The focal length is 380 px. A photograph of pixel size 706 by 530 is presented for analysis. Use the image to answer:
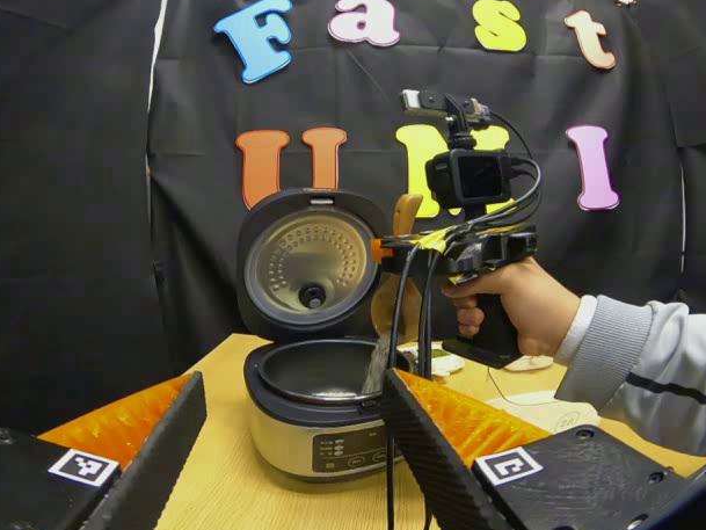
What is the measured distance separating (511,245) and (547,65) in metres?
1.01

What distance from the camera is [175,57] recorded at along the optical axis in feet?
2.79

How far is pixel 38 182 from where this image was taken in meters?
0.58

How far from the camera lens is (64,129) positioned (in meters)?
0.61

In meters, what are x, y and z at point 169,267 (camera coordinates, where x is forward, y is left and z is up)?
(0.961, 0.516, -0.019)

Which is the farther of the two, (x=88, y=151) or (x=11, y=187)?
(x=88, y=151)

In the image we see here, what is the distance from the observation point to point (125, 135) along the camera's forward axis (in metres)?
0.80

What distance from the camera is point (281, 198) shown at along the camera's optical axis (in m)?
0.44

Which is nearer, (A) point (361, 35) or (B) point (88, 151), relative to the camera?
(B) point (88, 151)

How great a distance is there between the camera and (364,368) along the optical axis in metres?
0.52

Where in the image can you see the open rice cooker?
(319, 392)

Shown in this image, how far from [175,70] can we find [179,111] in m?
0.17

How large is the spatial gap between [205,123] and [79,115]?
1.183 feet

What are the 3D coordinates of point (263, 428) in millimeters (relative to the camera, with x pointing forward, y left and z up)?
(363, 90, -207)

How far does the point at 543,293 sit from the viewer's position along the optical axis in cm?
26.1

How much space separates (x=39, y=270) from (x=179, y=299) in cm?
43.0

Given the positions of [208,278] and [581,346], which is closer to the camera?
[581,346]

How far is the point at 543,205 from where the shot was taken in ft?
3.04
